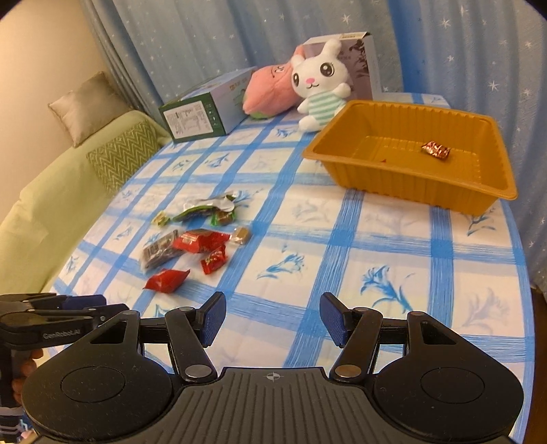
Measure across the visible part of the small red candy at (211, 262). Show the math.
Physical span ≈ 3.6 cm
Edge pixels: (202, 269), (225, 253)
Span in pixels = √((225 - 202)² + (269 - 253)²) = 28 px
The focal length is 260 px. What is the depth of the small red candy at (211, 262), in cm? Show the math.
Distance from the camera = focal length × physical span / span in pixels = 260 × 3.6 / 28 = 33.4 cm
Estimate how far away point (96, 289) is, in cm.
37.2
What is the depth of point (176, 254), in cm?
36.3
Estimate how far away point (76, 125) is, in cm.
106.6
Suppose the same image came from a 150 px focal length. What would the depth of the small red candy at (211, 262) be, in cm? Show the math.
Distance from the camera = focal length × physical span / span in pixels = 150 × 3.6 / 28 = 19.3 cm
